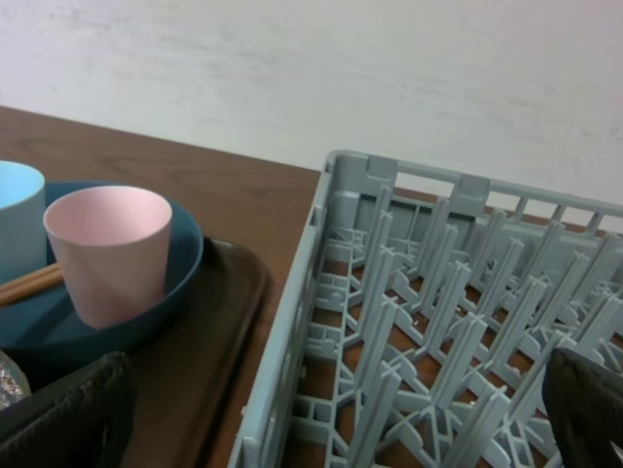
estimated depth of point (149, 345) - 30.0 cm
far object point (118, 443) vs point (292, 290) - Point (292, 290)
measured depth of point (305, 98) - 56.3 cm
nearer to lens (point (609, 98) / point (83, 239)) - Point (83, 239)
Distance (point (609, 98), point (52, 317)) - 63.4 cm
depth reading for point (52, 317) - 30.3 cm
